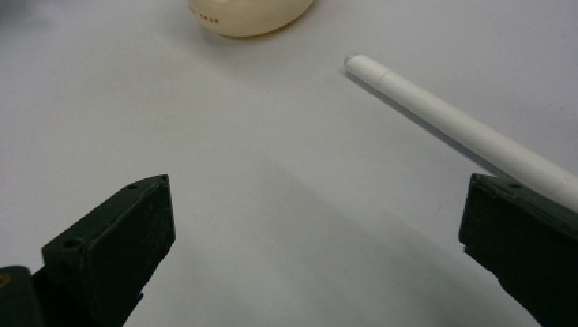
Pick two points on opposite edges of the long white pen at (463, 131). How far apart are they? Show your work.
Physical size ≈ 1.3 cm
Edges: (458, 141), (471, 117)
Size in pixels = √((471 - 458)² + (141 - 117)²) = 27 px
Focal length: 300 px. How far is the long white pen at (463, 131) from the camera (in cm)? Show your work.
Distance = focal length × physical size / size in pixels = 300 × 1.3 / 27 = 14.4 cm
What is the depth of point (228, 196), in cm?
15.3
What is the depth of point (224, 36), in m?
0.225
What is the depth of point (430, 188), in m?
0.135
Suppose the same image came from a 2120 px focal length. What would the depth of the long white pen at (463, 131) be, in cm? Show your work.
Distance = focal length × physical size / size in pixels = 2120 × 1.3 / 27 = 102.1 cm
